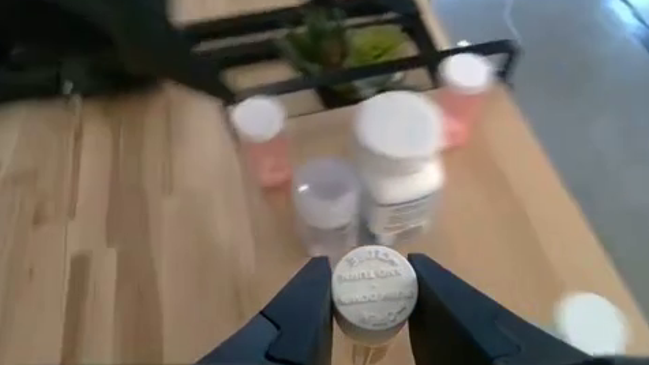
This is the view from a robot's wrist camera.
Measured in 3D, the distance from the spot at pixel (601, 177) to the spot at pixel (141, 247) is 59 inches.
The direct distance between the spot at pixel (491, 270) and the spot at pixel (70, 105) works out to 20 inches.
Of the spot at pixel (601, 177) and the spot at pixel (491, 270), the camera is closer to the spot at pixel (491, 270).
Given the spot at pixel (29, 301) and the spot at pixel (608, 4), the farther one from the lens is the spot at pixel (608, 4).
